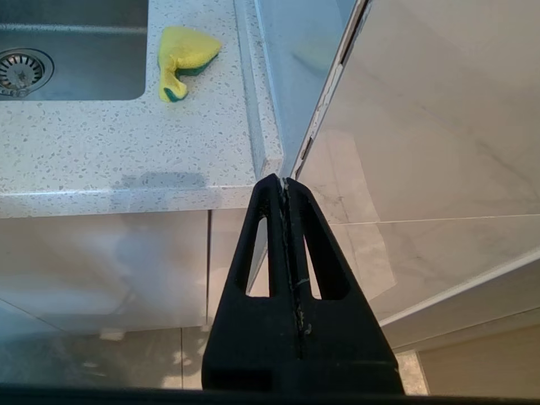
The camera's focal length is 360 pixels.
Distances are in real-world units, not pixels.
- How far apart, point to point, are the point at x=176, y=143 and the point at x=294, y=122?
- 4.6in
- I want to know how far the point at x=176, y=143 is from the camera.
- 12.2in
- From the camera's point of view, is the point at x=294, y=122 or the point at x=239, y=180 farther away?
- The point at x=239, y=180
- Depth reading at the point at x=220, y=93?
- 13.5in
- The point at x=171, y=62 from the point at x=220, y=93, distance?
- 2.0in
